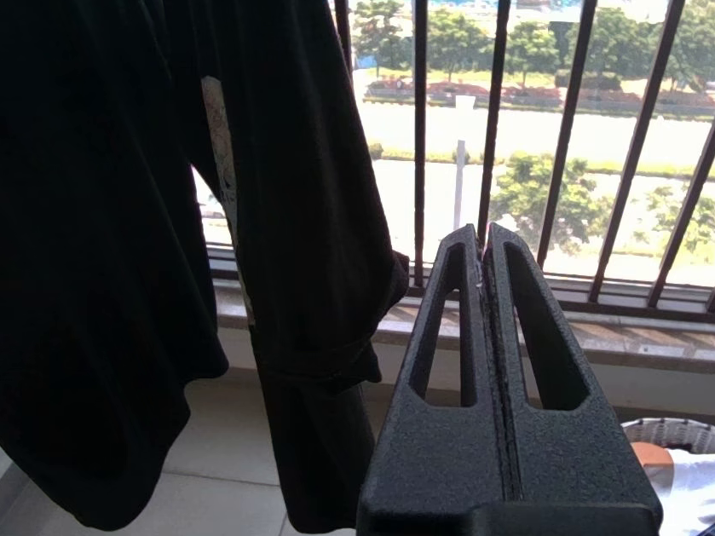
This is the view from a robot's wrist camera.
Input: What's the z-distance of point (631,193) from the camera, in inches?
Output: 40.0 inches, roughly.
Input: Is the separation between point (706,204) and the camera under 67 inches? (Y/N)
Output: Y.
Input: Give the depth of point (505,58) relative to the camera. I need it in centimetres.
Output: Approximately 91.9 centimetres.
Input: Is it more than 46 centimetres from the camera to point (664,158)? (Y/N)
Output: Y.
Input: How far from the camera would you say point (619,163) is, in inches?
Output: 38.7 inches, roughly.
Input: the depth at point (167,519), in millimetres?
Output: Close to 1209 millimetres.
